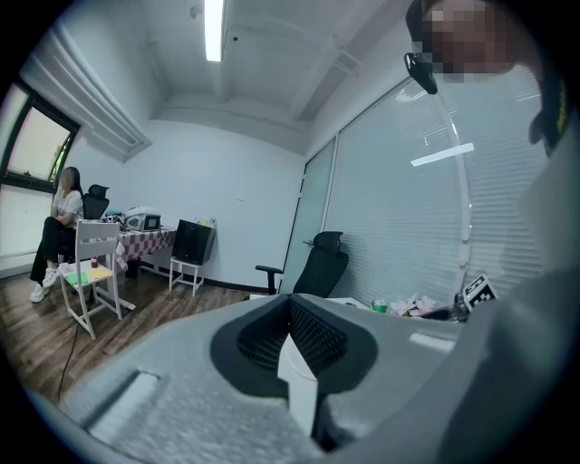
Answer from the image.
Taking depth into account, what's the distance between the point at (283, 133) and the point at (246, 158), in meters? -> 0.90
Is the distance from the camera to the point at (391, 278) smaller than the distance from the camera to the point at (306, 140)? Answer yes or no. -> Yes
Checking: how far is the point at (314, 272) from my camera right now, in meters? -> 1.04
